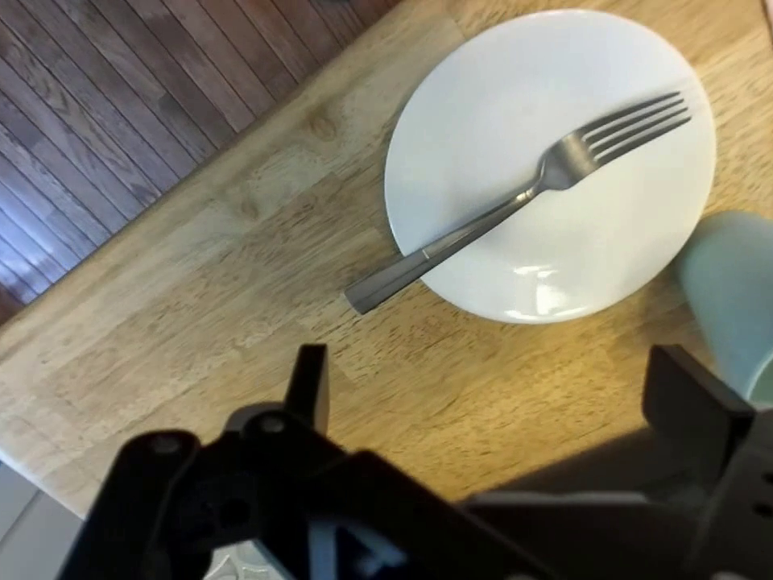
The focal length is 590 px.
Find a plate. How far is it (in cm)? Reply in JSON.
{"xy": [502, 130], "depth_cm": 32.1}
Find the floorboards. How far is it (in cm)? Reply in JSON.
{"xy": [76, 122], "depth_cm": 133.5}
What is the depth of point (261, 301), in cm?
38.8
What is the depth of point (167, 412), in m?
0.44
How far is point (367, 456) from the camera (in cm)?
9.9
